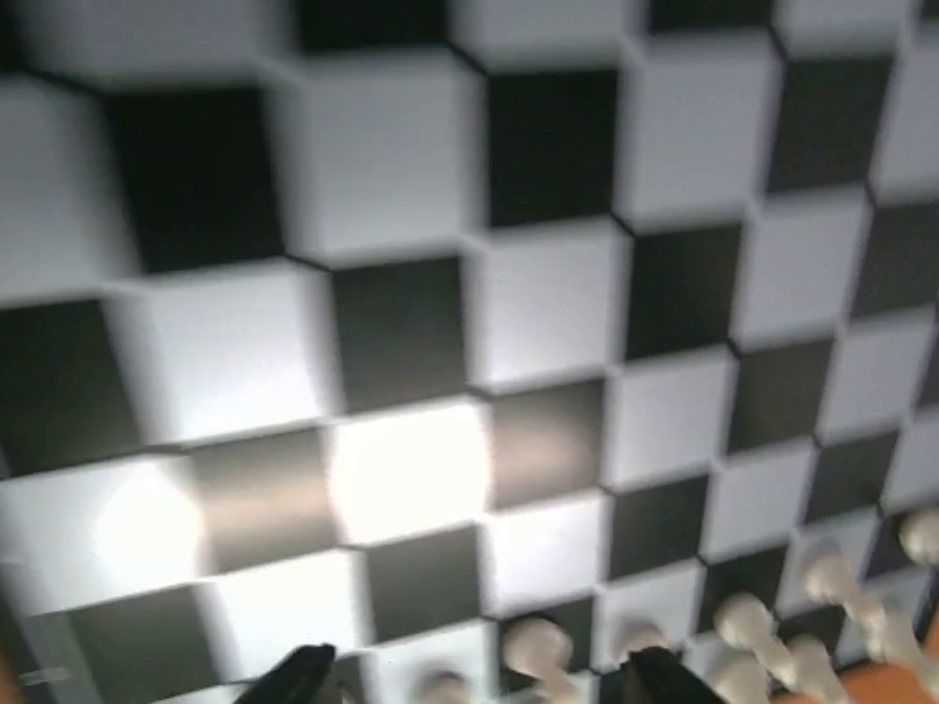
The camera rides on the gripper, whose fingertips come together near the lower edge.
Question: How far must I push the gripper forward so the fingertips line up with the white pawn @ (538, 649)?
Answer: The white pawn @ (538, 649): 7.8 cm.

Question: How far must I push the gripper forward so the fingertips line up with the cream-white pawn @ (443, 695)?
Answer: The cream-white pawn @ (443, 695): 6.9 cm.

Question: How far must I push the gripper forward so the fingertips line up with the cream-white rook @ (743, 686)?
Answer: The cream-white rook @ (743, 686): 9.8 cm.

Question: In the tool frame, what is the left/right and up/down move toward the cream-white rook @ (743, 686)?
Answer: Move 8.1 cm to the right and 9.4 cm down.

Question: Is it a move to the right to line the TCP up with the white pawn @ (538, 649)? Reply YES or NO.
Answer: YES

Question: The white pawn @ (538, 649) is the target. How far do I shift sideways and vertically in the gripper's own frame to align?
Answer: To center the white pawn @ (538, 649) on the tool axis, the gripper moves 1.5 cm to the right and 6.1 cm down.

